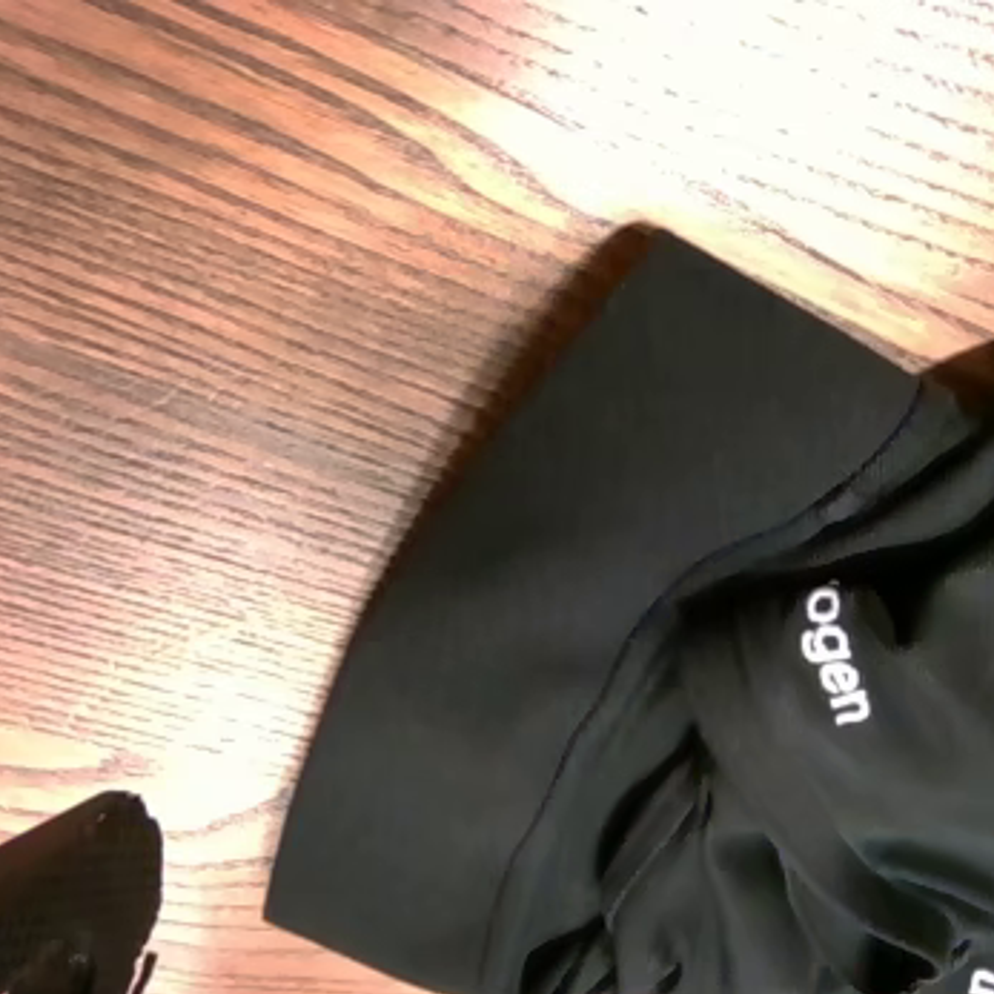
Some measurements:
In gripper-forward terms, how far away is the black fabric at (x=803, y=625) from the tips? 3.4 in
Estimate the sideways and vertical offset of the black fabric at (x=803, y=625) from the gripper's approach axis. Right 1.6 in; down 1.1 in
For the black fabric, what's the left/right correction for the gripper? Right 1.6 in
